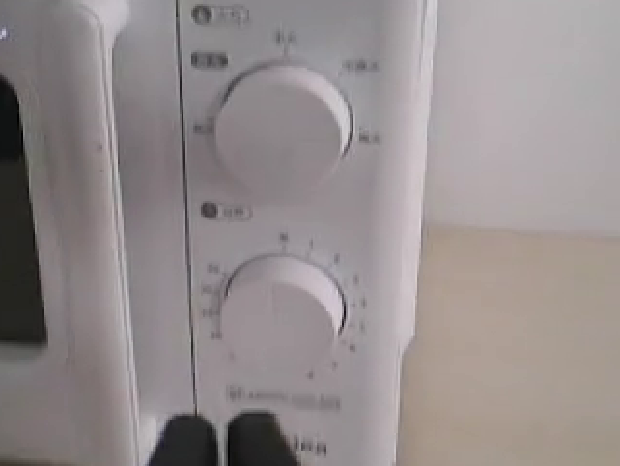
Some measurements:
Q: Tell me which of the surface at (x=118, y=29) and the surface at (x=466, y=188) is more distant from the lens.
A: the surface at (x=466, y=188)
Q: Distance between the surface at (x=118, y=29) and the surface at (x=466, y=188) please
Give it in millimetres.
A: roughly 409 mm
Q: Tell me the distance from the viewpoint to the surface at (x=396, y=188). Give it in millimetres.
A: roughly 336 mm
Q: Under 490 mm from the camera, the surface at (x=87, y=298)?
A: yep
Q: Checking: how far is the surface at (x=279, y=337) from my camera right now, in millimetres?
A: roughly 346 mm
Q: Give me the depth of the surface at (x=445, y=29). Give it in millimetres.
A: roughly 629 mm
